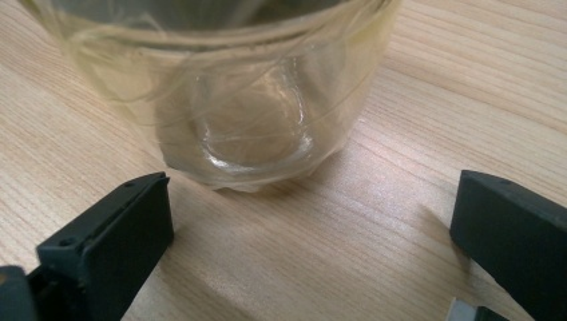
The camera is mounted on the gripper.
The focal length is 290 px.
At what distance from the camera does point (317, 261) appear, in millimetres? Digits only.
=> 93
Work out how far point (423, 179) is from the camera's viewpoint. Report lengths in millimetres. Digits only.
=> 105
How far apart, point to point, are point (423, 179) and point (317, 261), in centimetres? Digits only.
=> 4.9
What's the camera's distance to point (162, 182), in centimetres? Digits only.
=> 7.9
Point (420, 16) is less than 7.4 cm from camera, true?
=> no
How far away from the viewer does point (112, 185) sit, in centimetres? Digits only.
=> 10.5
